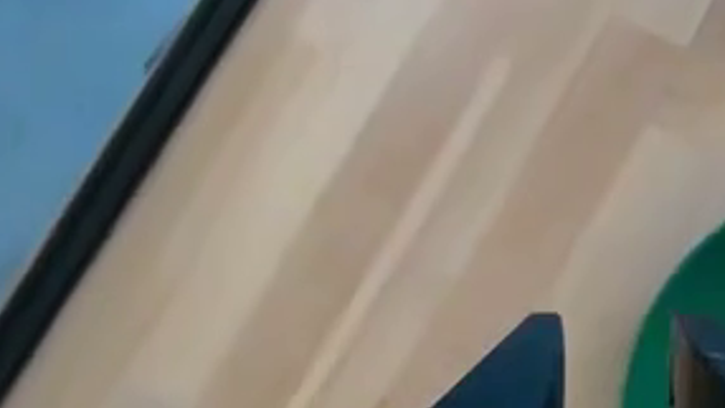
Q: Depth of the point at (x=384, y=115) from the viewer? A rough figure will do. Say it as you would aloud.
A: four hundred eighty-two millimetres
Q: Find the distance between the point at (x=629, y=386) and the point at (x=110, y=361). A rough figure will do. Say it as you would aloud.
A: two hundred ninety-six millimetres
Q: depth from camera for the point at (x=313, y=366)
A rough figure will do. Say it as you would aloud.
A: four hundred sixty-six millimetres
